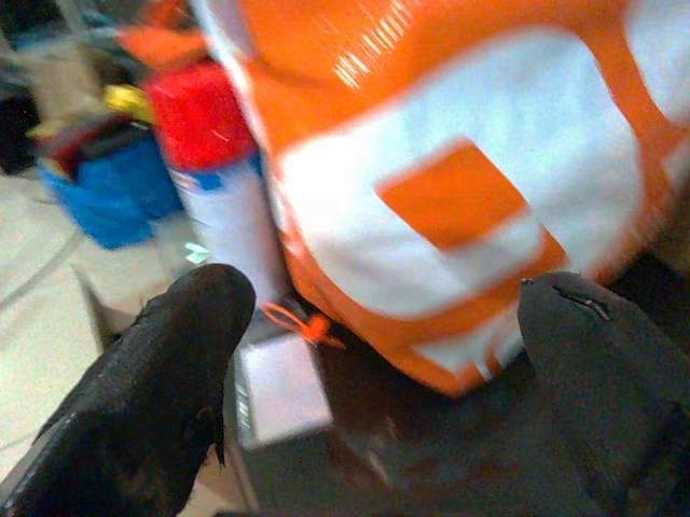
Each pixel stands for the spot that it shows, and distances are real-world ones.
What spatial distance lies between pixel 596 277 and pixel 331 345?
0.19 meters

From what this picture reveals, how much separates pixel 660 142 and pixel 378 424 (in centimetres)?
23.8

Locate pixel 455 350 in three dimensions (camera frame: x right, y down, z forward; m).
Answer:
(0.065, 0.057, 0.272)

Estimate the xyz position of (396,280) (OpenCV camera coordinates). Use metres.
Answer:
(0.025, 0.012, 0.234)

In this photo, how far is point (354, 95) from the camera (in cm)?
18.0

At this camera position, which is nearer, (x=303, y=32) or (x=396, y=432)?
(x=303, y=32)

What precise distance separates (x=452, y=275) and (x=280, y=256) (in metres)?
0.15

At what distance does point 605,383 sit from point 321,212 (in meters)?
0.16

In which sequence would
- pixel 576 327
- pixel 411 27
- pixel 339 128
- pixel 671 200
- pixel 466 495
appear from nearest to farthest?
pixel 576 327
pixel 411 27
pixel 339 128
pixel 466 495
pixel 671 200

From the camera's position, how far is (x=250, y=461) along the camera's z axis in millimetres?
282

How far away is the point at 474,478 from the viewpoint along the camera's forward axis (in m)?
0.26

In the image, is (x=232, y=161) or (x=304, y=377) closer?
(x=232, y=161)

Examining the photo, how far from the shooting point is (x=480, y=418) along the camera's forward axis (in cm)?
28.9

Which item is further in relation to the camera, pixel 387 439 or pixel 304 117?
pixel 387 439

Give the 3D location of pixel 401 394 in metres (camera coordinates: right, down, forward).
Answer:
(0.036, 0.096, 0.306)

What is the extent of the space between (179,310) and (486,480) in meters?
0.25

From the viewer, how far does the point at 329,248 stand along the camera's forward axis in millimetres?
234

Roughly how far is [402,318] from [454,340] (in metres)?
0.04

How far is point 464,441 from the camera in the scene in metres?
0.28

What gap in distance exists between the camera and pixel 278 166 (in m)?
0.23

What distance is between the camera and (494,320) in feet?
0.86

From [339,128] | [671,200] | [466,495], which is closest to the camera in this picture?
[339,128]

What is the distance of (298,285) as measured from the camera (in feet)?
1.05
